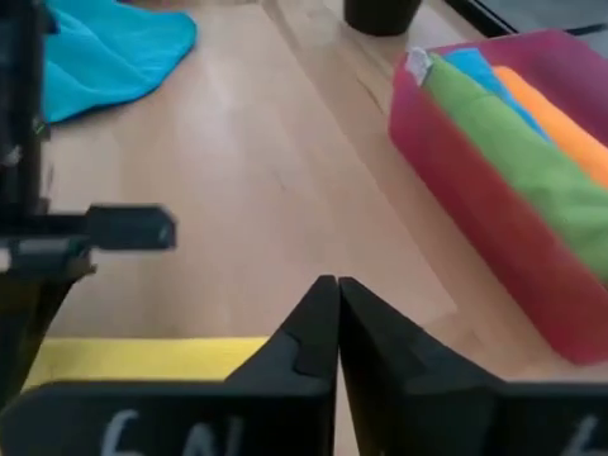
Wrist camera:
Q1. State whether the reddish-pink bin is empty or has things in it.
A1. It has things in it.

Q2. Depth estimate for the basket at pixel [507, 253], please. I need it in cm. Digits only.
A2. 27.3

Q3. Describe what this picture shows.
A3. A robot gripper is over a light wooden table with a blue cloth at the upper left, a yellow strip near the bottom, and a reddish-pink bin holding green, blue and orange cloths on the right.

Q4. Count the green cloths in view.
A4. There is one green cloth.

